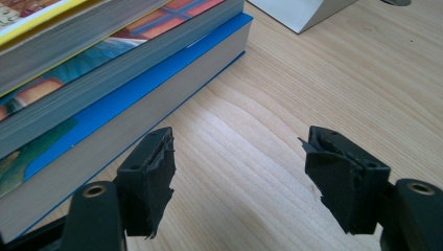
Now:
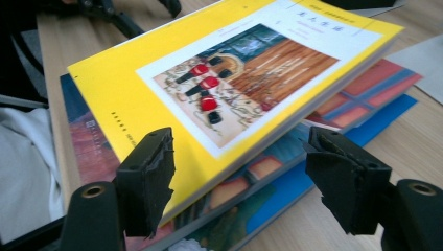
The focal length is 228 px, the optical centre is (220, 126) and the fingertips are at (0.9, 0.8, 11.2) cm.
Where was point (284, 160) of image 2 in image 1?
[67, 80]
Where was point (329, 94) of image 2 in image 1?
[140, 7]
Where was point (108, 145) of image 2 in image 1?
out of view
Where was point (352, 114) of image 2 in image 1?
[165, 25]
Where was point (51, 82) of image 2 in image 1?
out of view
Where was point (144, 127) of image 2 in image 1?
out of view
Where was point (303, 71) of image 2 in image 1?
out of view
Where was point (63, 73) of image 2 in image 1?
out of view
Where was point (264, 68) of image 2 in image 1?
out of view
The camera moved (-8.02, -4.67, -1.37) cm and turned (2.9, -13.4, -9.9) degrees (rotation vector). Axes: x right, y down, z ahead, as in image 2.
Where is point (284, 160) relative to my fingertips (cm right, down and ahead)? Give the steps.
In image 1: (67, 80)
Lens distortion: small
Corrected for the turn = (67, 80) rotated by (-2.9, 13.4, 9.9) degrees = (143, 78)
Disparity in x = 143 - 284 = -141 px
Pixels from centre = 143 - 220 = -77 px
Depth = (focal length · move right - pixels from centre · move ahead) / disparity = (228 · (-8.02) - (-77) · (-1.37)) / (-141) = (-1828.56 - 105.49) / (-141) = -1934.05 / (-141) = 13.7 cm
Right of the camera = (x - centre x) · depth / focal length = (284 - 220) · 13.7 / 228 = 3.8 cm
Down from the camera = (y - centre y) · depth / focal length = (160 - 126) · 13.7 / 228 = 2.0 cm
Offset = (right, down, depth) - fingertips = (3.8, 2.0, 13.7) - (0.9, 0.8, 11.2) = (2.9, 1.2, 2.5) cm
If I closed now, would that point be between the fingertips? no
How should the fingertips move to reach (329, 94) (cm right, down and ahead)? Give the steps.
In image 1: (140, 7)
Lens distortion: small
Corrected for the turn = (140, 7) rotated by (-2.9, 13.4, 9.9) degrees = (216, 19)
Disparity in x = 216 - 329 = -113 px
Pixels from centre = 216 - 220 = -4 px
Depth = (focal length · move right - pixels from centre · move ahead) / disparity = (228 · (-8.02) - (-4) · (-1.37)) / (-113) = (-1828.56 - 5.48) / (-113) = -1834.04 / (-113) = 16.2 cm
Right of the camera = (x - centre x) · depth / focal length = (329 - 220) · 16.2 / 228 = 7.7 cm
Down from the camera = (y - centre y) · depth / focal length = (94 - 126) · 16.2 / 228 = -2.3 cm
Offset = (right, down, depth) - fingertips = (7.7, -2.3, 16.2) - (0.9, 0.8, 11.2) = (6.8, -3.1, 5.0) cm
If I closed now, would that point be between the fingertips? no
